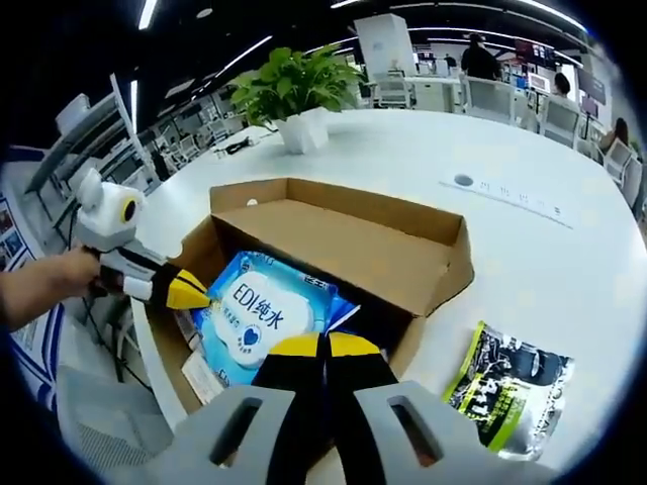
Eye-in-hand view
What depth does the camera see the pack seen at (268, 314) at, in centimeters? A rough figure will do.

16

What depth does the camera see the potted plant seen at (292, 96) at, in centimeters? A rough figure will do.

46

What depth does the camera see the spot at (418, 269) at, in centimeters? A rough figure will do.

17

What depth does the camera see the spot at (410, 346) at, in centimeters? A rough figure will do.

10

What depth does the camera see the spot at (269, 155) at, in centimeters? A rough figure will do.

70

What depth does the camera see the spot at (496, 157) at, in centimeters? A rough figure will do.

36

